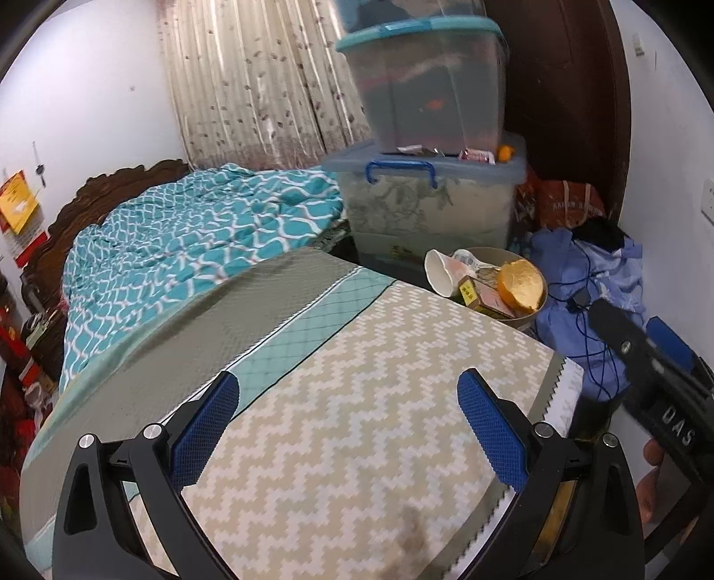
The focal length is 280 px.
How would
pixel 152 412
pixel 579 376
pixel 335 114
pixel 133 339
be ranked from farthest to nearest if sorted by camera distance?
pixel 335 114 → pixel 133 339 → pixel 152 412 → pixel 579 376

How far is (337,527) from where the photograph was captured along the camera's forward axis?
0.632 ft

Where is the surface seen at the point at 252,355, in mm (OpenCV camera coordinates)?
(-148, 83, 394)

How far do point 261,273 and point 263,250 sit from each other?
0.13 meters

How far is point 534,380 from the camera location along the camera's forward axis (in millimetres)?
269

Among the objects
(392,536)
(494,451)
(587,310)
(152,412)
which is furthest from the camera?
(587,310)

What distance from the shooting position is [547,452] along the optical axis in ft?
0.17

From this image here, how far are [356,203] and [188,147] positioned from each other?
2.18 metres

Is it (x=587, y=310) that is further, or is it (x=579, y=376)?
(x=587, y=310)

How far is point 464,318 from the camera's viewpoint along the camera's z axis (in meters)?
0.36

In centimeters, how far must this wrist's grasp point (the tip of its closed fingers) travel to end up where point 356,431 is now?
17.9

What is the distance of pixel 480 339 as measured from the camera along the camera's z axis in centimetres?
33.3

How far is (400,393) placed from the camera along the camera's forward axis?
0.994 feet

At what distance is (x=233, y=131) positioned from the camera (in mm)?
1482

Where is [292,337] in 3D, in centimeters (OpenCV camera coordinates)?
(-8.8, 5.6, 41.1)

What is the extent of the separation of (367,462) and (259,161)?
6.027ft

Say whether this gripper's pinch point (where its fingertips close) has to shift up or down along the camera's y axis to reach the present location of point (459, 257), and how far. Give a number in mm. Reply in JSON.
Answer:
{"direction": "up", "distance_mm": 118}

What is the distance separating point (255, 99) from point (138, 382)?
1617mm

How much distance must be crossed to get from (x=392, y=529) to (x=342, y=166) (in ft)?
2.09

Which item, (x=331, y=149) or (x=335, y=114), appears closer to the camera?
(x=335, y=114)

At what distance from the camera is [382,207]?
610mm

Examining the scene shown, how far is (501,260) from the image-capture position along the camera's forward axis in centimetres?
50.9

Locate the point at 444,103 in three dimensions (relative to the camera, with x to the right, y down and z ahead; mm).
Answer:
(192, -403, 431)

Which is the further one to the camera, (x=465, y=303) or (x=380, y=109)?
(x=380, y=109)

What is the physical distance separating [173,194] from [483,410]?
87.31 inches

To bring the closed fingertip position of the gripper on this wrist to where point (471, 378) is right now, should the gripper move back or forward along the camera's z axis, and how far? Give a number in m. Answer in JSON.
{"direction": "back", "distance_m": 0.029}

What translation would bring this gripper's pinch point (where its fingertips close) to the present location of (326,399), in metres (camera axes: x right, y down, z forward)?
(-0.029, 0.083, 0.184)
